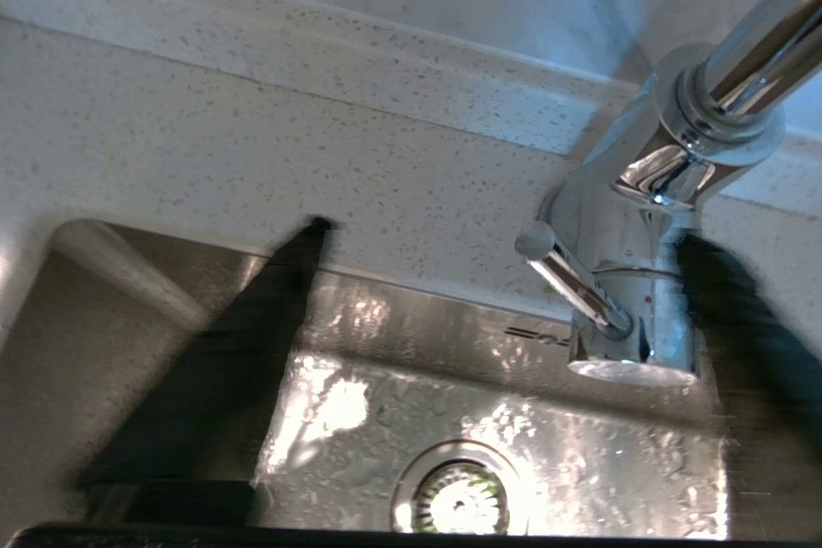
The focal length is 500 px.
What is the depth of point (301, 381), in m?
0.415
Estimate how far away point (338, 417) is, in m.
0.410
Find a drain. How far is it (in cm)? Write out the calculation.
Pixel: (455, 497)
Endpoints: (396, 487), (520, 487)
Apparent size = 520 - 396 = 124 px
Physical size ≈ 10.1 cm
Distance = focal length * physical size / apparent size = 500 * 10.1 / 124 = 40.7 cm
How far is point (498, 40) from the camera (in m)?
0.206
